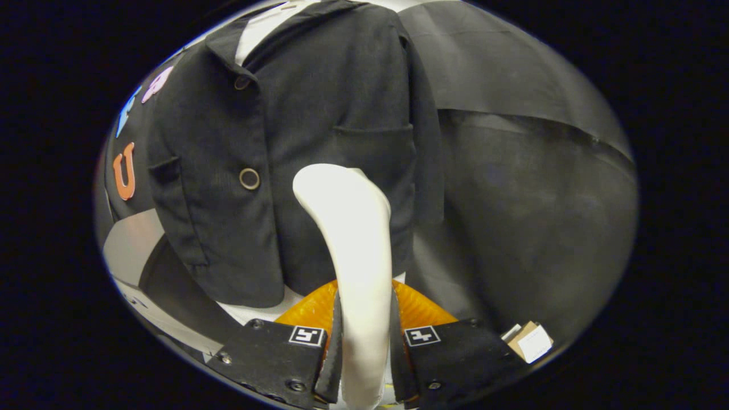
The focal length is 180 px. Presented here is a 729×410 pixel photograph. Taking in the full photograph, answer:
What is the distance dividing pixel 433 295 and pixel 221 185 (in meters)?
0.81

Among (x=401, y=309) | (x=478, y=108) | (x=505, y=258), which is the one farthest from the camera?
(x=505, y=258)

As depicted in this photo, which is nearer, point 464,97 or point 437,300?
point 464,97

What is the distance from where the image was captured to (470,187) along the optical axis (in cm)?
44.5

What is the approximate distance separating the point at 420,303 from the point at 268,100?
0.737 feet

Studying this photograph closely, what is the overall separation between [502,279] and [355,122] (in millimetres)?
600

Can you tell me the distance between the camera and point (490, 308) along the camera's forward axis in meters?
0.45

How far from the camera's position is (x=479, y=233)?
1.519ft

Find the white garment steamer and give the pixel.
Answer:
(353, 239)

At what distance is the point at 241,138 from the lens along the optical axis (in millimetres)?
128

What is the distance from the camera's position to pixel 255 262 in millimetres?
169

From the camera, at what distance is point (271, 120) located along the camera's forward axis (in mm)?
134

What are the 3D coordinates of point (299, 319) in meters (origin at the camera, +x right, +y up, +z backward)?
(-0.038, -0.069, -0.077)

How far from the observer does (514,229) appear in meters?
0.36

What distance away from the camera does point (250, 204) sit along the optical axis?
0.16 metres

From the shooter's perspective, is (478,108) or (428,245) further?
(428,245)

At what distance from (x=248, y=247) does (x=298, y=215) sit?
3.01 inches

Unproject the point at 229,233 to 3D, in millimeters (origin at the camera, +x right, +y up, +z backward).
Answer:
(-154, -32, -155)
